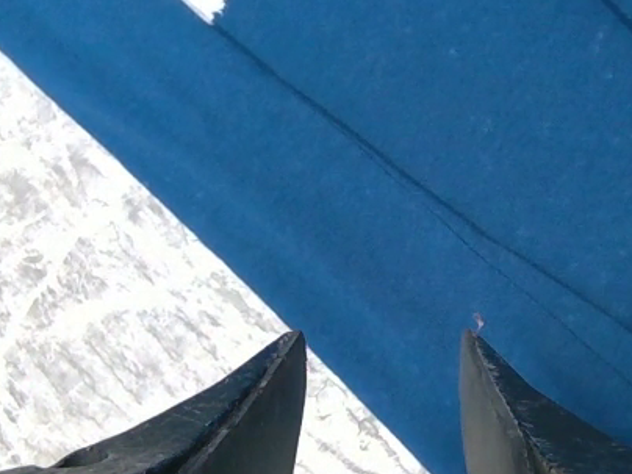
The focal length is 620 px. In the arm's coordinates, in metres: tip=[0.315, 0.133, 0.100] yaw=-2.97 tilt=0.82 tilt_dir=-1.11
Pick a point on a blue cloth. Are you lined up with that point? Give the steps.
Blue cloth: at (423, 130)
Spot straight below the gripper: (457, 300)
Offset right in the image ≈ -0.014 m
Offset up in the image ≈ 0.062 m
Image right, in the arm's axes = (cos(yaw), sin(yaw)) = (cos(-2.97), sin(-2.97)) = (-0.985, -0.171)
Image up, in the arm's axes = (-sin(yaw), cos(yaw)) = (0.171, -0.985)
Move = offset right * image right + offset up * image up = -0.014 * (-0.985, -0.171) + 0.062 * (0.171, -0.985) = (0.024, -0.059) m
New position = tip + move = (0.315, 0.133) + (0.024, -0.059) = (0.339, 0.074) m
Distance to move = sqrt(0.024^2 + (-0.059)^2) = 0.064 m
Lined up (within 0.02 m)? 0.064 >= 0.02, so no
